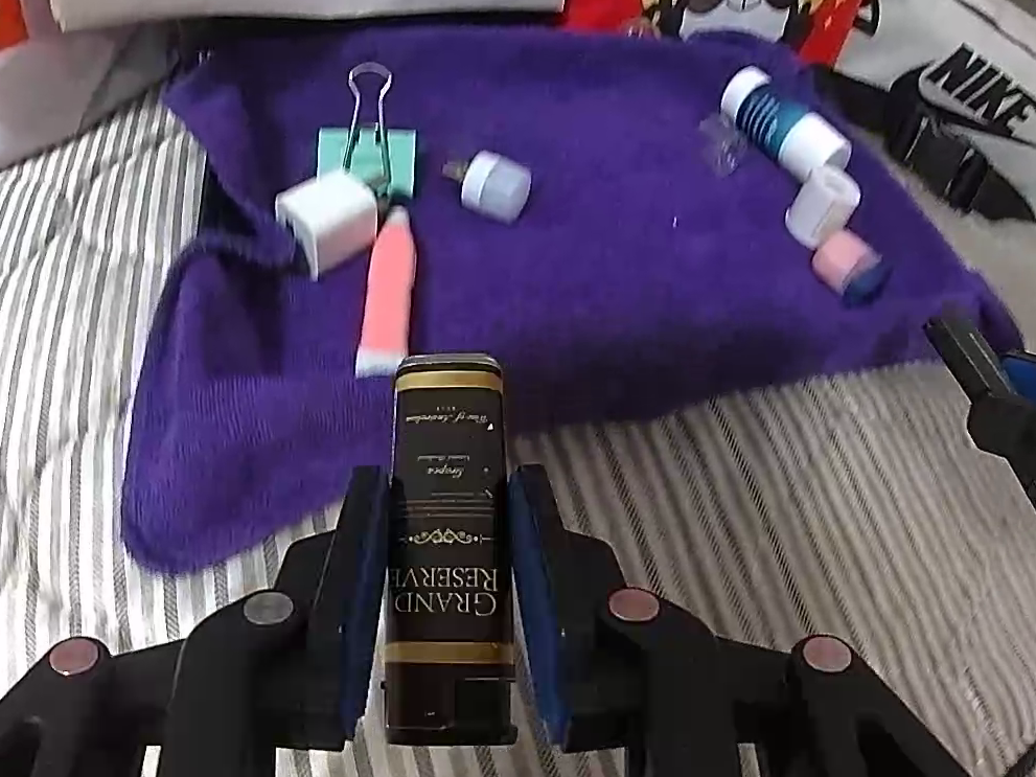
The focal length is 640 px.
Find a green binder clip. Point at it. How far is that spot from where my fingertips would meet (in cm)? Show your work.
Where the fingertips would meet: pixel (443, 487), depth ≈ 13.1 cm
Green binder clip: pixel (384, 154), depth ≈ 26.1 cm
Ahead = object depth − fingertip depth = 26.1 − 13.1 = 13.0 cm
Right of the fingertips ≈ -2.5 cm
Down from the fingertips ≈ -10.4 cm
Straight-line distance = √(ahead² + right² + down²) = √(13.0² + (-2.5)² + (-10.4)²) = 16.8 cm
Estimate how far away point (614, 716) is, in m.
0.07
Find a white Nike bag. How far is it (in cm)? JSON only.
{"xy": [959, 37], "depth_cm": 31.0}
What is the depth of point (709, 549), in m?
0.18
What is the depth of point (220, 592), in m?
0.17
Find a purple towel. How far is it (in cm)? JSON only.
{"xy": [651, 281], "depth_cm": 25.0}
